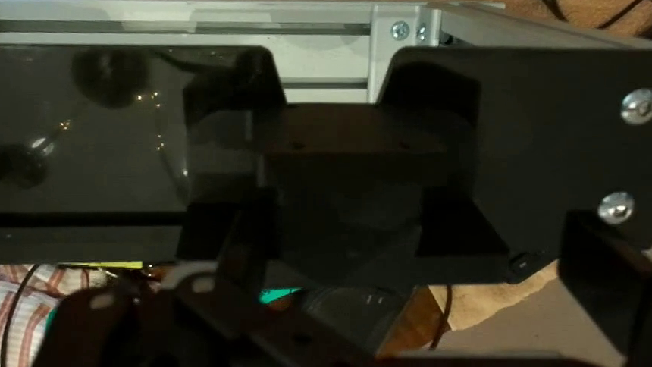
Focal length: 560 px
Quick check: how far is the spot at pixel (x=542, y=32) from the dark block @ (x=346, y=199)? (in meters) 0.145m.
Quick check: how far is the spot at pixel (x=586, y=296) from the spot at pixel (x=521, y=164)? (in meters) 0.069m.
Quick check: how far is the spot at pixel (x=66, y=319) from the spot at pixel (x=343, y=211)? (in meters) 0.080m.
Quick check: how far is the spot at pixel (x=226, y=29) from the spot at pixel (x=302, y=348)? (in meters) 0.349m.
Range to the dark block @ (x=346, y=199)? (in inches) 6.2in.
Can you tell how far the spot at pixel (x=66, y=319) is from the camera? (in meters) 0.100m.
